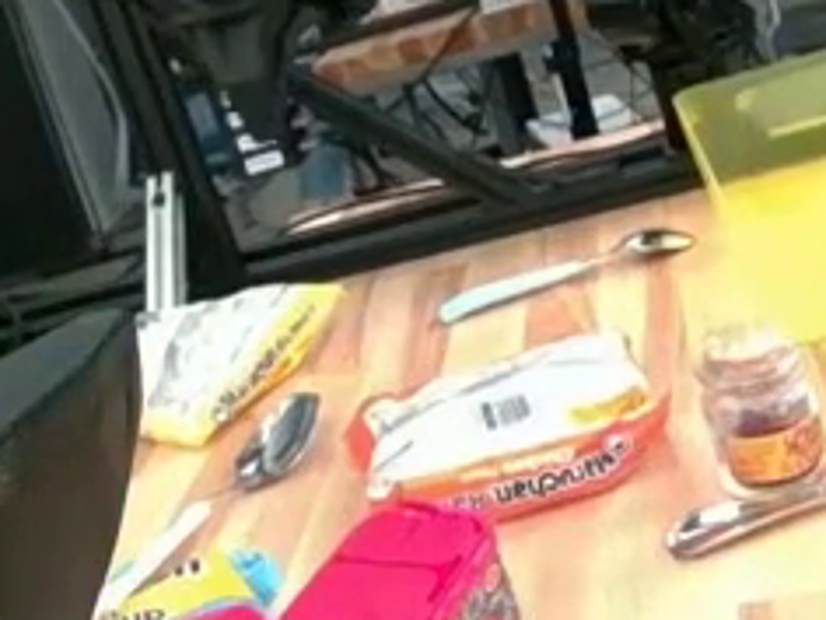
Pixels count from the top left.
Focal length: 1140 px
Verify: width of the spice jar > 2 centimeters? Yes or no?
Yes
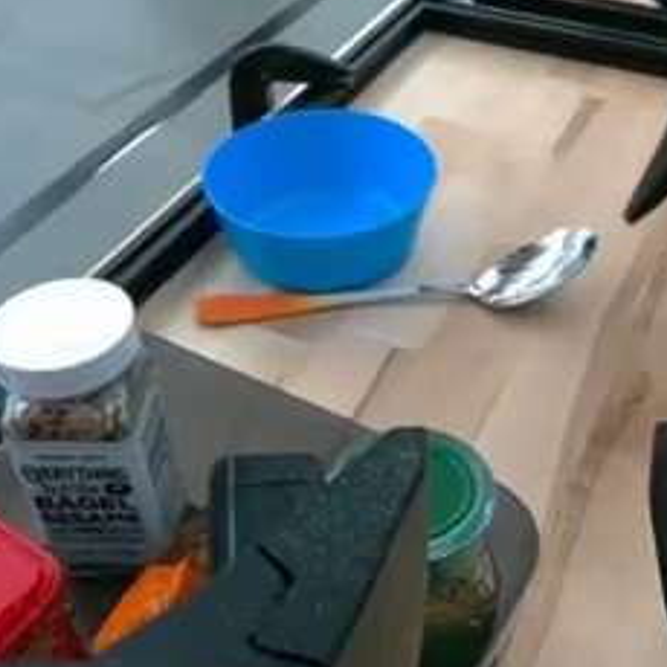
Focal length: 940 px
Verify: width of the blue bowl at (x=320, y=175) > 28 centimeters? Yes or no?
No
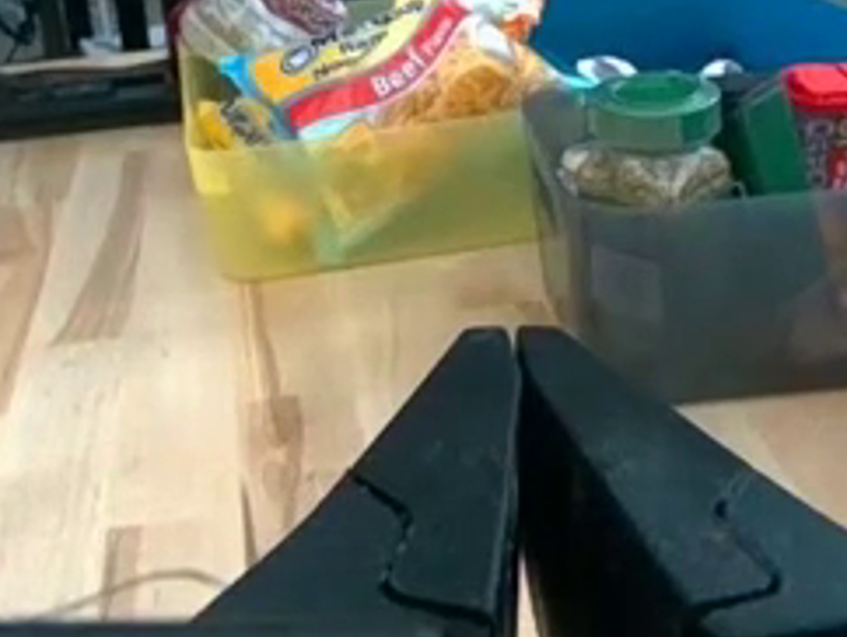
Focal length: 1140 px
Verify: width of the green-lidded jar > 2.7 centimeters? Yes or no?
Yes
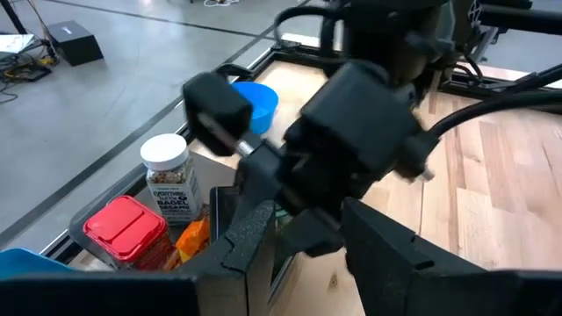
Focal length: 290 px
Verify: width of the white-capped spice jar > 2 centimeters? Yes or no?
Yes
